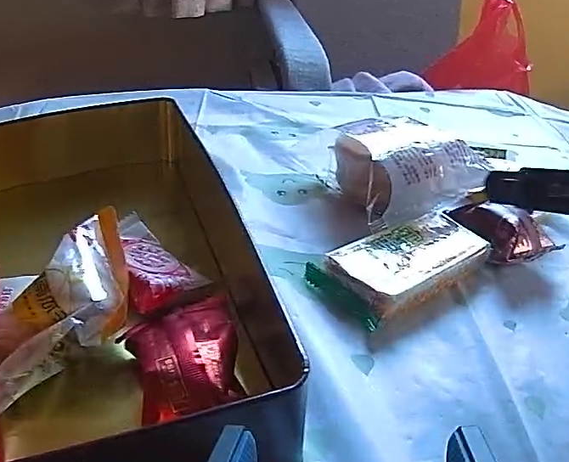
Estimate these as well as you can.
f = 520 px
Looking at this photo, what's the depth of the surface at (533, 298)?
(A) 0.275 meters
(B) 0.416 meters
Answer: (A) 0.275 meters
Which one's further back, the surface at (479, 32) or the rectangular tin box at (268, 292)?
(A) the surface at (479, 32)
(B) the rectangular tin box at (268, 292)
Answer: (A) the surface at (479, 32)
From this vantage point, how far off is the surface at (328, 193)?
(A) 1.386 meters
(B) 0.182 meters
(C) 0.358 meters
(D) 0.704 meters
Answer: (C) 0.358 meters
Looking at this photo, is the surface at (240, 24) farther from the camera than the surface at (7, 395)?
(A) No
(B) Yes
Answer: (B) Yes
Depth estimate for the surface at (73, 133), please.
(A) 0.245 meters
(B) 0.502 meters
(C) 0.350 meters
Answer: (C) 0.350 meters
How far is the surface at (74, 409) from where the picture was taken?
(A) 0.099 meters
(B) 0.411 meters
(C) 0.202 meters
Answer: (C) 0.202 meters
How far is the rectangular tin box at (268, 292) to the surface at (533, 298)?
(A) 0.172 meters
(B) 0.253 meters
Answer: (A) 0.172 meters
